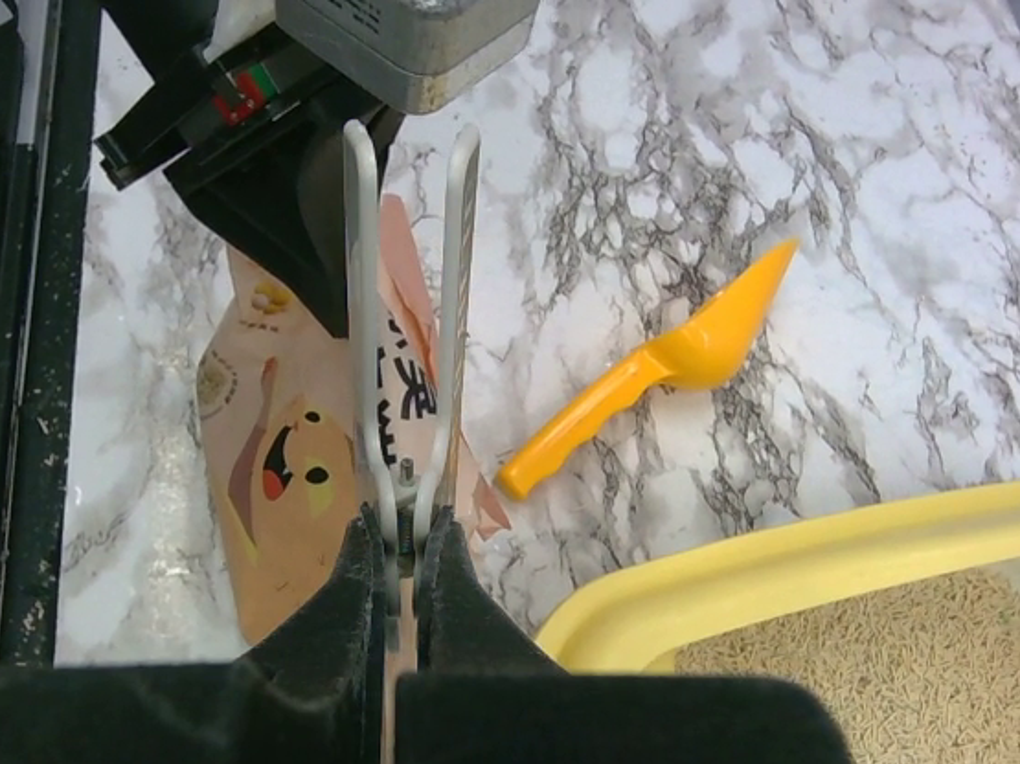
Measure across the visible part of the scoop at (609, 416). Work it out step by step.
Real size ≈ 19.0 cm
Edges: (507, 492), (772, 298)
Apparent size = sqrt((772 - 507)^2 + (492 - 298)^2) = 328 px
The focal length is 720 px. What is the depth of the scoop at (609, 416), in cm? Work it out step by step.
Distance from the camera = focal length * real size / apparent size = 720 * 19.0 / 328 = 41.7 cm
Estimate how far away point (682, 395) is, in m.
0.444
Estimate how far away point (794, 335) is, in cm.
46.6
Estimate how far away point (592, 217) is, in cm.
47.8
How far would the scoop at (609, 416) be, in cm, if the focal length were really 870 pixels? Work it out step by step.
Distance from the camera = focal length * real size / apparent size = 870 * 19.0 / 328 = 50.4 cm
